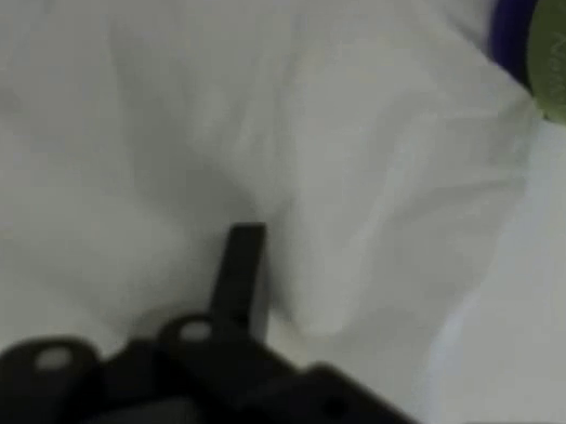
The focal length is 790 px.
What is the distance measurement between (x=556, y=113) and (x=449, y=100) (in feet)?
0.09

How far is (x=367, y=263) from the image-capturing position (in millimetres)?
200

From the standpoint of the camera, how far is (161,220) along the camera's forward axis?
17.5 centimetres

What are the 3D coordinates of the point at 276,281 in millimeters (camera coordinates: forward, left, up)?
(188, 1, -16)

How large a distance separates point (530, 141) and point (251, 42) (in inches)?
3.69

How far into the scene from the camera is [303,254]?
0.619 ft

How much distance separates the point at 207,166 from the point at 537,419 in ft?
0.53

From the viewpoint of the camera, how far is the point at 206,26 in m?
0.17

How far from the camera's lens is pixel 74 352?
112 mm

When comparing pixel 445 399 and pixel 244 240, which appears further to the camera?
pixel 445 399

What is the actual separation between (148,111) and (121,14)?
2.1 centimetres

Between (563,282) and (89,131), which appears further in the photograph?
(563,282)

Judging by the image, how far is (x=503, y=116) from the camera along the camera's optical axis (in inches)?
8.14

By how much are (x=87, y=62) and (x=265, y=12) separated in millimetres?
40

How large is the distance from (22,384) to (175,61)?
0.08 m

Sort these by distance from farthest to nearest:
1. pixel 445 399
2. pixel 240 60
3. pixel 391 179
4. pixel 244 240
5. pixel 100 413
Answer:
pixel 445 399 > pixel 391 179 > pixel 240 60 > pixel 244 240 > pixel 100 413

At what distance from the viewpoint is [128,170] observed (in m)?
0.17

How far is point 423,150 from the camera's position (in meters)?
0.20

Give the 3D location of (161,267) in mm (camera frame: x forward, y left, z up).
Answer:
(177, 26, -12)

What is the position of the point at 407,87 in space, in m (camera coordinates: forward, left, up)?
(0.191, -0.030, 0.031)

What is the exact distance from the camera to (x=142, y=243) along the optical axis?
0.572 feet

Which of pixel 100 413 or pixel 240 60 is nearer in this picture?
pixel 100 413

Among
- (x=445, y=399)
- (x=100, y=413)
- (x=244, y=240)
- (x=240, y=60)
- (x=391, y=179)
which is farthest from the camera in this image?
(x=445, y=399)
